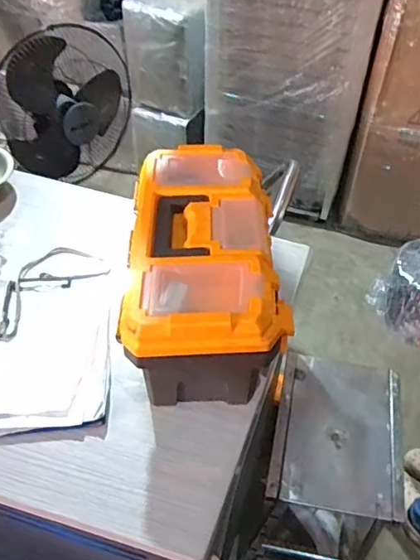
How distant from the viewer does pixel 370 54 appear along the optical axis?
2.049 meters

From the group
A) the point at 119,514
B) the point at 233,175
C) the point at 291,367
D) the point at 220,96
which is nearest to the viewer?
the point at 119,514

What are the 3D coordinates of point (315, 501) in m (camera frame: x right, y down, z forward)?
(0.216, 0.454, 0.971)

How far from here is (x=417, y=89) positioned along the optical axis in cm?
203.8

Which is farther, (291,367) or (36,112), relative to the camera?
(36,112)

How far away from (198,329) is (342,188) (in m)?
2.048

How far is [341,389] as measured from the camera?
118.8cm

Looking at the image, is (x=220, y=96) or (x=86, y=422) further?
(x=220, y=96)

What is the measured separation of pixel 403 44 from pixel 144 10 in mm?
1068

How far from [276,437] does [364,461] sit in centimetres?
19.9

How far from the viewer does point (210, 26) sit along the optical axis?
7.064 ft

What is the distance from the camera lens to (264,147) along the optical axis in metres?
2.501

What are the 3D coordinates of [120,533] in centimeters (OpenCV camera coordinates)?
(-11.7, 34.0, 66.0)

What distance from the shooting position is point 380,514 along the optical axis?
946mm

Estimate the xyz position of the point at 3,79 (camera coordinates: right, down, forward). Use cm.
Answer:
(-49.0, -47.6, 134.3)

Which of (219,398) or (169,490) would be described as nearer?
(169,490)

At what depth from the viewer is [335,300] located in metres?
2.206

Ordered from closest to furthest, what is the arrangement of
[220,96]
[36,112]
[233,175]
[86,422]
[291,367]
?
[86,422]
[233,175]
[291,367]
[36,112]
[220,96]

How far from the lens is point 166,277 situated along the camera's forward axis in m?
0.690

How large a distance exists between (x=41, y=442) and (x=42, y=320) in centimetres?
23.9

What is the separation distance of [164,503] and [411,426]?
1495 millimetres

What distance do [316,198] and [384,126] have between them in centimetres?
50.5

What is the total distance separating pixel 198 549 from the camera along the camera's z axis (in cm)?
64.2
